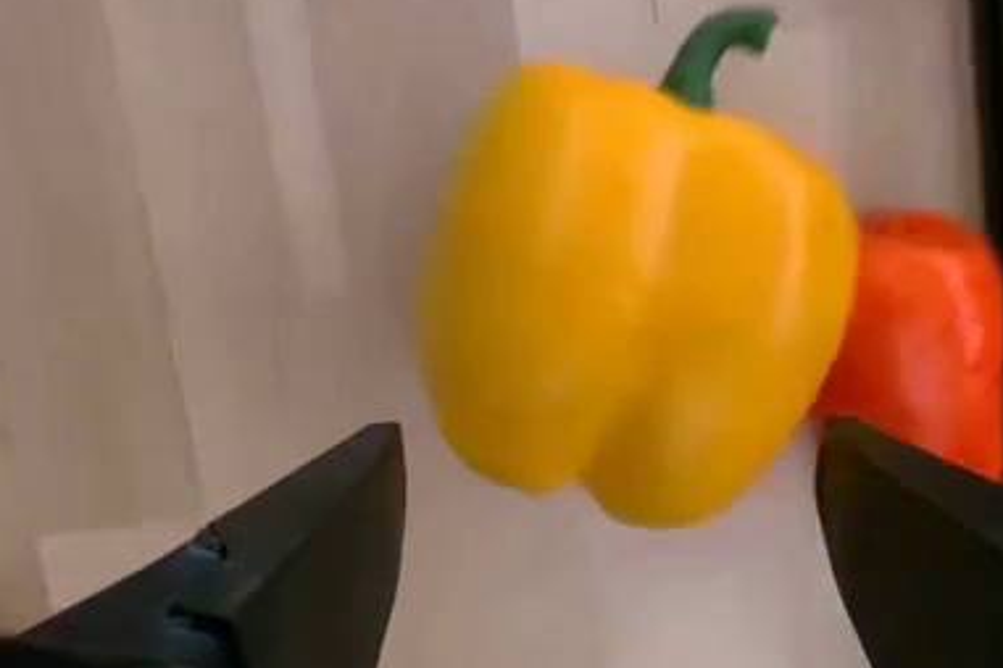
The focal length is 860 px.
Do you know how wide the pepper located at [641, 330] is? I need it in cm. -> 7.6
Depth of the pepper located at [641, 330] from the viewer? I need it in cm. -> 13.1
